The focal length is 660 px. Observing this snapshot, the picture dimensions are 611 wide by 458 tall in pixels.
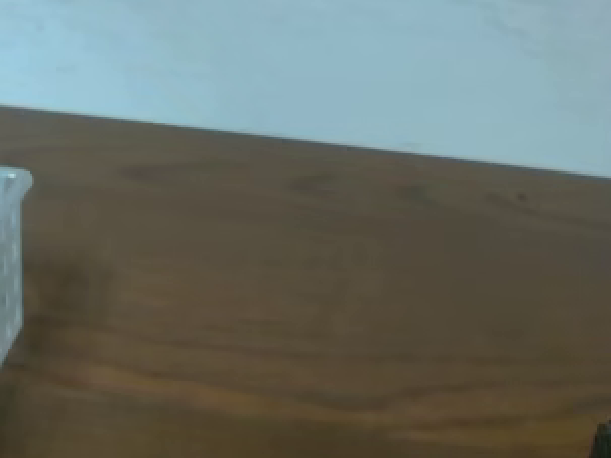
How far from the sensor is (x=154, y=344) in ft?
1.188

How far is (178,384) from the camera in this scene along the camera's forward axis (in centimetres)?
33.9

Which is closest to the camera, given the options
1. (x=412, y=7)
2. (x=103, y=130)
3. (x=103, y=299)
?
(x=103, y=299)

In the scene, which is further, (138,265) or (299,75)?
(299,75)

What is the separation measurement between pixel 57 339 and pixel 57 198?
16.2 centimetres

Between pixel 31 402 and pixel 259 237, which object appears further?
pixel 259 237

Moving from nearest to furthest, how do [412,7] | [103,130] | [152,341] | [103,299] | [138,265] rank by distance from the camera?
1. [152,341]
2. [103,299]
3. [138,265]
4. [412,7]
5. [103,130]

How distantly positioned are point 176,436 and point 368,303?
0.158 metres

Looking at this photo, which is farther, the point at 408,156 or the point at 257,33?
the point at 408,156

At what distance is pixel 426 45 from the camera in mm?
575

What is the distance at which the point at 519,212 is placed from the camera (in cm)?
55.5

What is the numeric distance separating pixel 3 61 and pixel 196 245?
290 millimetres

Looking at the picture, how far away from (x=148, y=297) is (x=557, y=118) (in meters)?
0.416

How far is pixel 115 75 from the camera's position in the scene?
0.591 metres

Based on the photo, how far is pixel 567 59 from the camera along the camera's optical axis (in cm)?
58.0

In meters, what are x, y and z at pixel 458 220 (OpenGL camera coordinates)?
(0.121, 0.006, -0.528)

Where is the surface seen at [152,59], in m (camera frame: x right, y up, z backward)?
(-0.138, 0.153, -0.583)

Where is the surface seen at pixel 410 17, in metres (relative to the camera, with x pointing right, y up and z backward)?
(0.089, 0.181, -0.562)

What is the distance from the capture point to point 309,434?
1.054 ft

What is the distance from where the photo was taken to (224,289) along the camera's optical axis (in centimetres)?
41.3

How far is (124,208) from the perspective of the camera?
0.481 m

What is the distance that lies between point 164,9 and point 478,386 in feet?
1.314

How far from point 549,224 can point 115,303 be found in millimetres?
353
